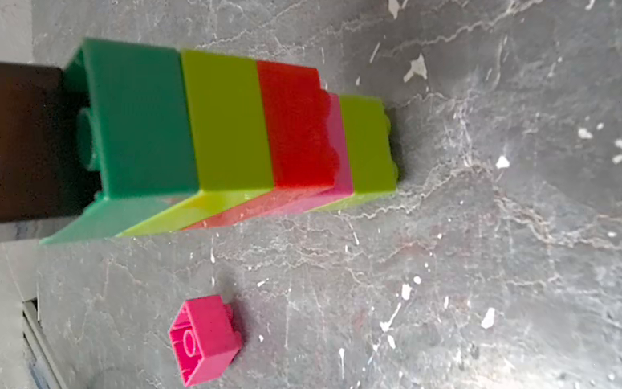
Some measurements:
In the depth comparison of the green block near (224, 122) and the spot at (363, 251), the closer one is the green block near (224, 122).
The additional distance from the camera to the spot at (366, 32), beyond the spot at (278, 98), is 51 millimetres.
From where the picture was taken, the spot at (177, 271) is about 361 millimetres away.
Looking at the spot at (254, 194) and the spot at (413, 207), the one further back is the spot at (413, 207).
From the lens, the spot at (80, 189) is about 130 millimetres away.
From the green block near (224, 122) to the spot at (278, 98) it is 18 millimetres.
